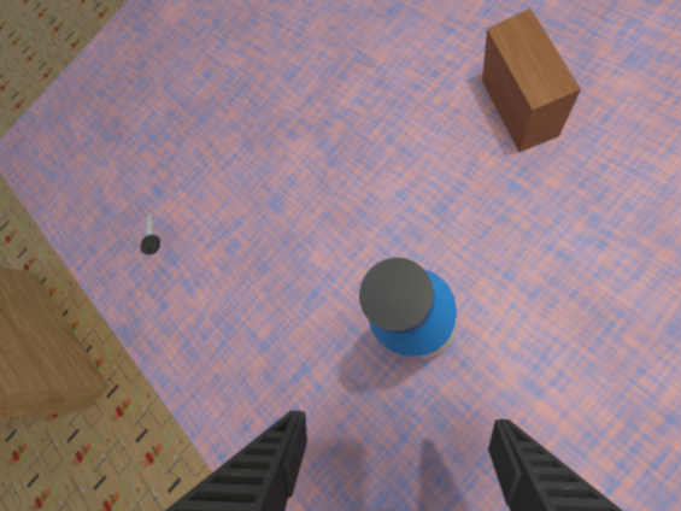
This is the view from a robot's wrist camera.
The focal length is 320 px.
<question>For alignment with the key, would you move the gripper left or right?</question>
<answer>left</answer>
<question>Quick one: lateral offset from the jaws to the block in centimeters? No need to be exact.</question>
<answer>right 10 cm</answer>
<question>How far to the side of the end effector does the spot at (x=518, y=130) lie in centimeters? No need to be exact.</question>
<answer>right 11 cm</answer>
